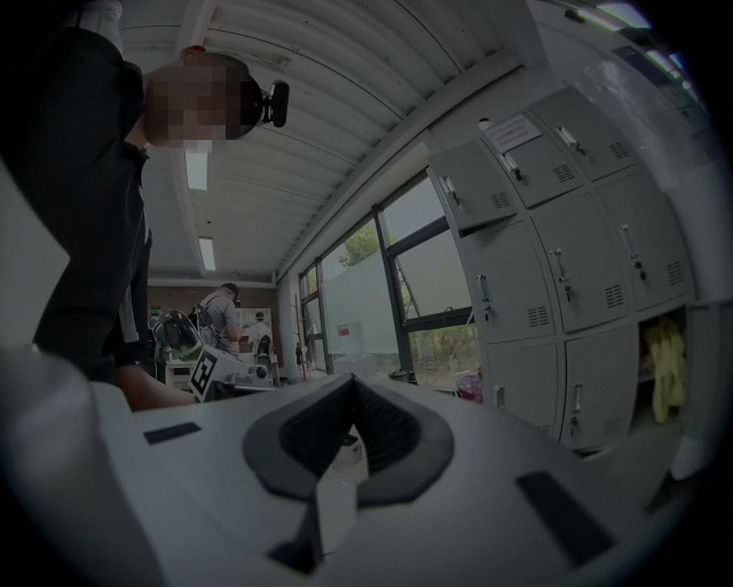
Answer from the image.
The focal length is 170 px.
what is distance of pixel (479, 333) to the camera about 62 cm
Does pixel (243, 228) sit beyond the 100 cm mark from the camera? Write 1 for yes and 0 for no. 1
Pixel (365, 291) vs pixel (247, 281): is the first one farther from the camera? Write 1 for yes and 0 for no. 0
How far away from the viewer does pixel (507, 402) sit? about 50 cm
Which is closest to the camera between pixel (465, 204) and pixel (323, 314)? pixel (465, 204)
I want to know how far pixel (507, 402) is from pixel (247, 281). about 507 cm
